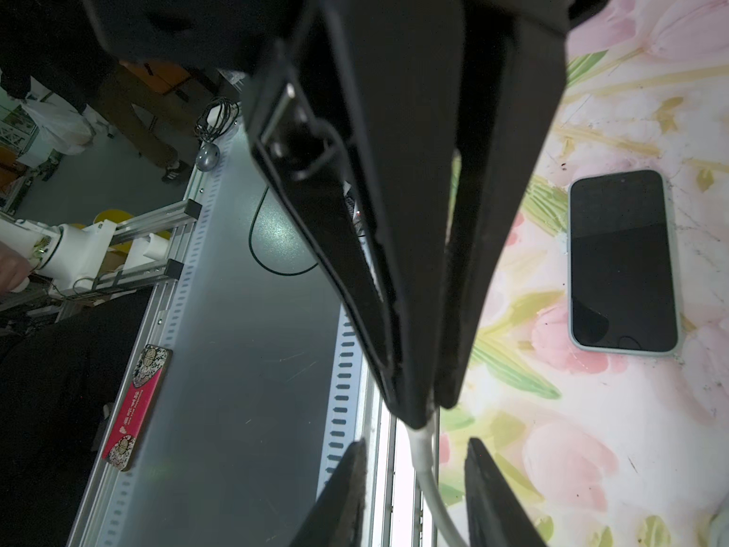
Operator: Looking at this photo, what's the depth of the phone at (625, 317)?
A. 37.5 cm B. 24.8 cm
Robot: B
Operator: Quick question, how long is the phone at (625, 317)?
A. 10.0 cm B. 4.6 cm C. 6.8 cm D. 14.9 cm
Robot: D
